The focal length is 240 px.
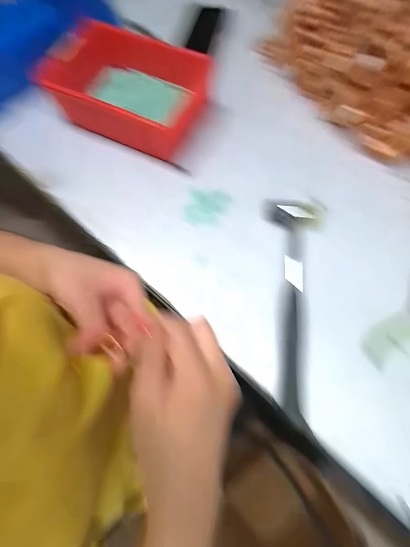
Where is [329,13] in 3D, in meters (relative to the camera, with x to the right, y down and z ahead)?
(0.153, -0.319, 0.295)

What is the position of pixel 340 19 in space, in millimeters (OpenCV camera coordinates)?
(163, -307, 289)

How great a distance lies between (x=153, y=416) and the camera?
0.146 metres

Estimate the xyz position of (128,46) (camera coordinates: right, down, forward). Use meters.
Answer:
(-0.107, -0.315, 0.334)

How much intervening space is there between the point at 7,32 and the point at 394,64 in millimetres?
529

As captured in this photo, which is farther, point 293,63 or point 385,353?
point 293,63

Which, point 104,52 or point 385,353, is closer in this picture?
point 385,353

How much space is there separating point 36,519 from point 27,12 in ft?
1.930

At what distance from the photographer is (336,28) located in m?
0.297

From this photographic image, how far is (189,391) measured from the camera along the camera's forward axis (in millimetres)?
150

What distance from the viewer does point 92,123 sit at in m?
0.333

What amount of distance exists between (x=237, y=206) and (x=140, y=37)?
0.856 ft

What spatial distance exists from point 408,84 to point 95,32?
414mm

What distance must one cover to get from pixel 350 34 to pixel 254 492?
0.929 meters

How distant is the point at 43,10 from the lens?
336 mm

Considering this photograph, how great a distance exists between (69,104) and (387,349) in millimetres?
488

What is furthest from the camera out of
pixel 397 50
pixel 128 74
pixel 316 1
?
pixel 128 74

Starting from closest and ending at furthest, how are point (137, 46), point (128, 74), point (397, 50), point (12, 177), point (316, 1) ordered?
point (397, 50) → point (316, 1) → point (137, 46) → point (128, 74) → point (12, 177)

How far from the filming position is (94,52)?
36.4 cm

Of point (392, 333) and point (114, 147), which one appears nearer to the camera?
point (392, 333)

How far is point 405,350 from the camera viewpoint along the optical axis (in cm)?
25.5

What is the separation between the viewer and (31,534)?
15.4 cm

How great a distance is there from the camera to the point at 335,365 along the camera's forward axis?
26.8 cm
